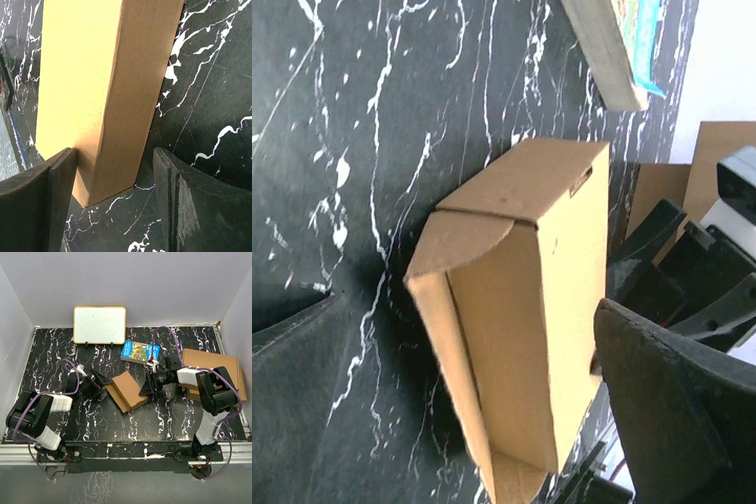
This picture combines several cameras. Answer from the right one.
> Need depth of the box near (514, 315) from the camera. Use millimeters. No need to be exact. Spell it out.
one hundred ninety-two millimetres
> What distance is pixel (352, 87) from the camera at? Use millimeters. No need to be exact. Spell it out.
one hundred thirty-six millimetres
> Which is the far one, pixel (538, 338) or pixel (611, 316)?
pixel (538, 338)
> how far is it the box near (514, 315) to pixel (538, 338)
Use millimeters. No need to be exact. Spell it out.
sixteen millimetres
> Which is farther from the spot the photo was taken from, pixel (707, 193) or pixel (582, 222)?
pixel (707, 193)
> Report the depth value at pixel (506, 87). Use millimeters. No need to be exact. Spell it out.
two hundred twenty-two millimetres
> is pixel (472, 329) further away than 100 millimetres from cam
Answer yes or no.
yes
